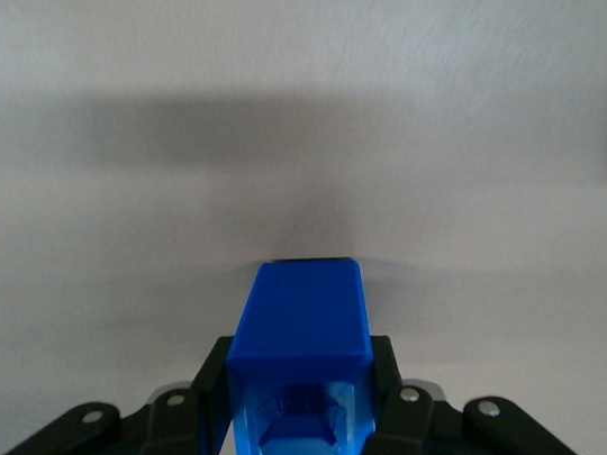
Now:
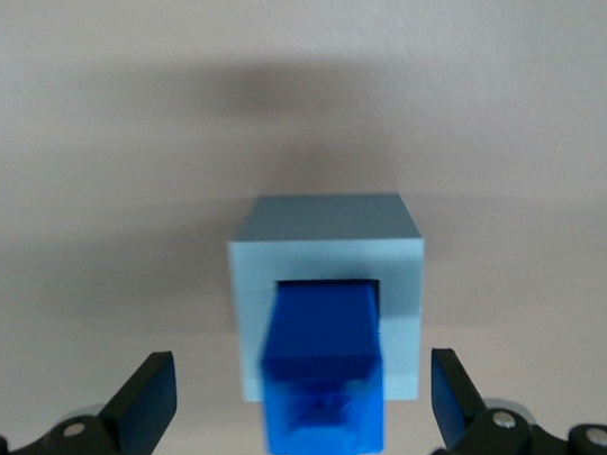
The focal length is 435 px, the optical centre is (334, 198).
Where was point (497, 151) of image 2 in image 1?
out of view
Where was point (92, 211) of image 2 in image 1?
out of view
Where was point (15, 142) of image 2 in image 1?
out of view
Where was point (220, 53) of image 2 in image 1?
out of view
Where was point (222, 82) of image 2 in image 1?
out of view
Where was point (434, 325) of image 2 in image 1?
out of view
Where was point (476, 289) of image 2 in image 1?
out of view
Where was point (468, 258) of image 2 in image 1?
out of view
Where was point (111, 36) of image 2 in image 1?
out of view
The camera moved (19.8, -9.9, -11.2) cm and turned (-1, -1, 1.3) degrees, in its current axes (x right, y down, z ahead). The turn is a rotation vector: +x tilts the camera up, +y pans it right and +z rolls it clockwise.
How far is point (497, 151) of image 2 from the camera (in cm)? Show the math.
In image 1: out of view, so can't triangulate
Estimated depth ≈ 26.9 cm
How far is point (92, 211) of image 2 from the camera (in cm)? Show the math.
In image 1: out of view, so can't triangulate
Estimated depth ≈ 27.8 cm
